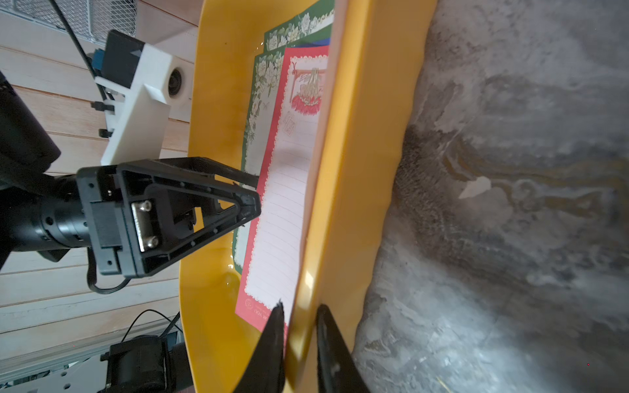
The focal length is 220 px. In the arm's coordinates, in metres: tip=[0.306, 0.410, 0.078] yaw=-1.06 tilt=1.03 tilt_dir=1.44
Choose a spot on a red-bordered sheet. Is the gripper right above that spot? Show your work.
Red-bordered sheet: pixel (283, 221)
Going straight down, the gripper lands at: (386, 289)
Gap right in the image ≈ -0.087 m
Gap up in the image ≈ 0.036 m
Image right, in the arm's axes = (cos(yaw), sin(yaw)) = (cos(-1.06), sin(-1.06)) = (0.489, -0.872)
Image up, in the arm's axes = (-sin(yaw), cos(yaw)) = (0.872, 0.489)
Move = gap right · image right + gap up · image up = -0.087 · (0.489, -0.872) + 0.036 · (0.872, 0.489) = (-0.011, 0.093) m
New position = tip + move = (0.306, 0.410) + (-0.011, 0.093) = (0.295, 0.503) m
Distance to move = √((-0.011)² + 0.093²) = 0.094 m
Lined up (within 0.02 m)? 0.094 ≥ 0.02, so no
